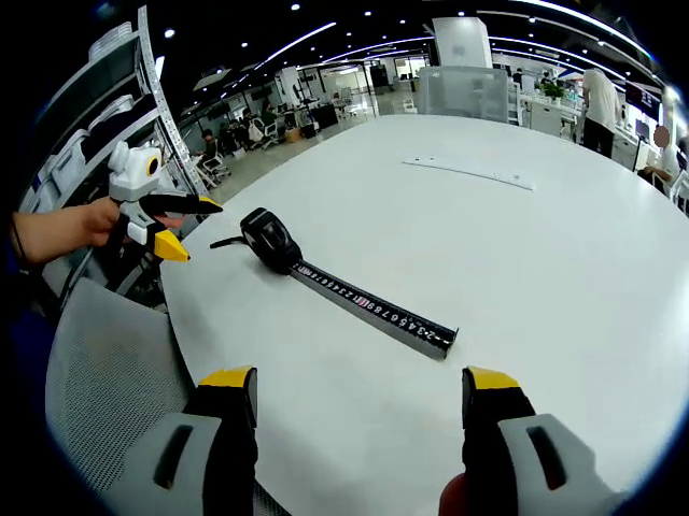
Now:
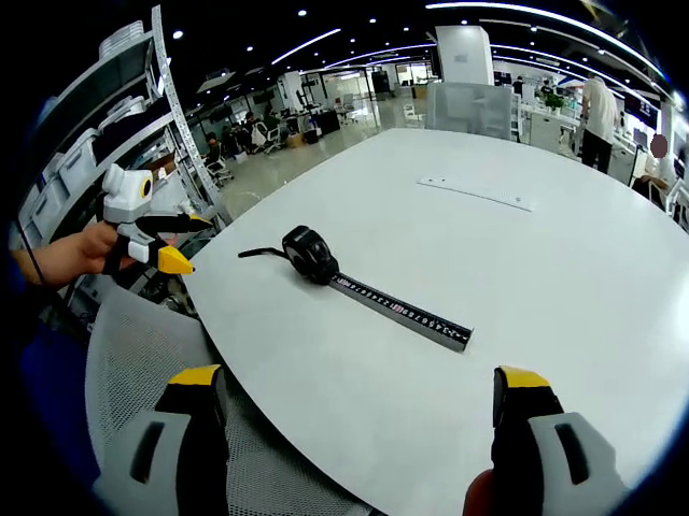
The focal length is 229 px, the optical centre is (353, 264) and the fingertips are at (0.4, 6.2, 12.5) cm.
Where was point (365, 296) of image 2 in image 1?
[326, 286]
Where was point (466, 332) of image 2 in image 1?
[449, 334]
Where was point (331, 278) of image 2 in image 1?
[292, 267]
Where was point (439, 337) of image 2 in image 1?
[414, 341]
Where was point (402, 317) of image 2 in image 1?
[368, 314]
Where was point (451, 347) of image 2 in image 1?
[430, 354]
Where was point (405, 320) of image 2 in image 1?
[371, 318]
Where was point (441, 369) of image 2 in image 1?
[417, 376]
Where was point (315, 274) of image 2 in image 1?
[275, 262]
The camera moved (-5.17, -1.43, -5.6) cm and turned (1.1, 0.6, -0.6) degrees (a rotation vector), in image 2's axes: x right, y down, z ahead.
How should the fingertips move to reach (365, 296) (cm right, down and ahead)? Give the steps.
In image 1: (326, 286)
Lens distortion: small
With the camera's turn undone = (326, 286) rotated by (-1.1, -0.6, 0.6) degrees = (323, 290)
Disparity in x = 323 - 365 = -42 px
Pixels from centre = 323 - 353 = -30 px
Depth = (focal length * move right - pixels from centre * move ahead) / disparity = (229 * (-5.17) - (-30) * (-5.6)) / (-42) = (-1183.93 - 168) / (-42) = -1351.93 / (-42) = 32.2 cm
Right of the camera = (x - centre x) * depth / focal length = (365 - 353) * 32.2 / 229 = 1.7 cm
Down from the camera = (y - centre y) * depth / focal length = (296 - 264) * 32.2 / 229 = 4.5 cm
Offset = (right, down, depth) - fingertips = (1.7, 4.5, 32.2) - (0.4, 6.2, 12.5) = (1.3, -1.7, 19.7) cm
Would the fingertips close on that exact spot? no
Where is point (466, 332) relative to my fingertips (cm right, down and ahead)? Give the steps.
In image 1: (449, 334)
Lens distortion: too large to triangulate
Estimated depth ~ 24.1 cm
Right of the camera ~ 13.6 cm
Down from the camera ~ 8.2 cm
Offset = (right, down, depth) - fingertips = (13.6, 8.2, 24.1) - (0.4, 6.2, 12.5) = (13.2, 2.0, 11.6) cm
Would the fingertips close on that exact spot? no
